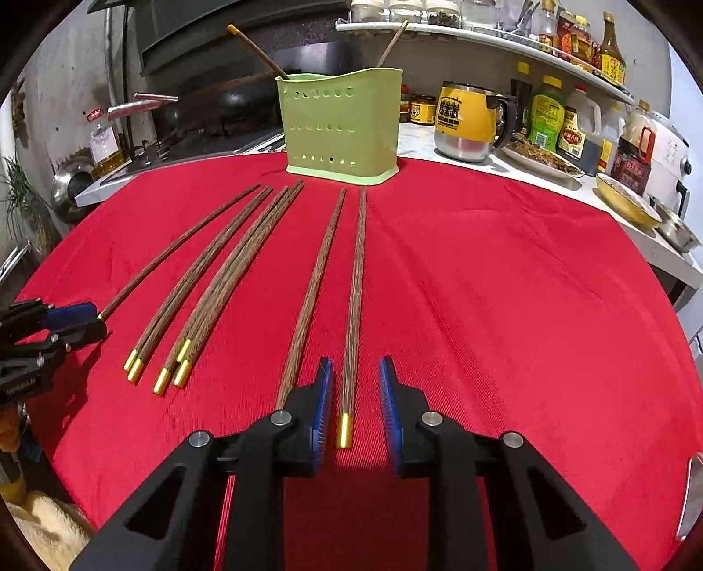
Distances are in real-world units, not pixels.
As the crow flies, pixel (256, 189) to pixel (449, 75) is 25.7 inches.
Measured from the camera, pixel (166, 406) is 4.5 inches away.
The depth of pixel (299, 116) is 10.2 inches.
From the viewpoint of this photo, pixel (241, 451) is 2.2 inches away.
